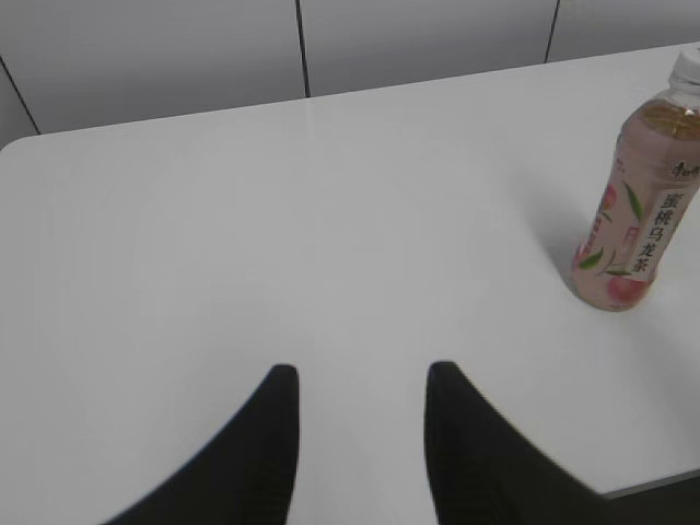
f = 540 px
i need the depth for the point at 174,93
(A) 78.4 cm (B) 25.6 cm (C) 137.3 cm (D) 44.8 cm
(A) 78.4 cm
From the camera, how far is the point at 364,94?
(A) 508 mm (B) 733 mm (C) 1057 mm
(B) 733 mm
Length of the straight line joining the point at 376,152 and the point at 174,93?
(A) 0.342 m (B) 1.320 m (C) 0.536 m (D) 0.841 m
(A) 0.342 m
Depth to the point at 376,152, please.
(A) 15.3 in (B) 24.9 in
(B) 24.9 in
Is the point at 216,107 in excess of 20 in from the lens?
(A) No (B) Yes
(B) Yes
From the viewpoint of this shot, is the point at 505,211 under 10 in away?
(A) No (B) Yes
(A) No
